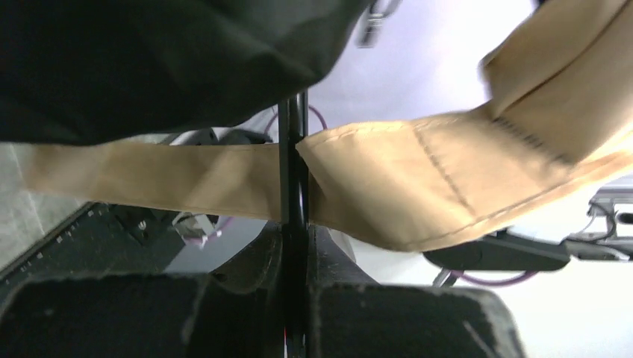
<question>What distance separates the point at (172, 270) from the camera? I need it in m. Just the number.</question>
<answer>0.438</answer>
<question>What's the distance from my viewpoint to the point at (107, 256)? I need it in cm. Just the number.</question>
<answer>36.1</answer>
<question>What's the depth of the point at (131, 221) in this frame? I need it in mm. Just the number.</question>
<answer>385</answer>
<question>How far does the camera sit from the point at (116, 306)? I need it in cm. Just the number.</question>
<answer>3.3</answer>
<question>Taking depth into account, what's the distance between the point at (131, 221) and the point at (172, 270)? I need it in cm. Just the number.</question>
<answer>9.5</answer>
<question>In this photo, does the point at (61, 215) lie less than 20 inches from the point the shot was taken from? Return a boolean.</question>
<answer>true</answer>
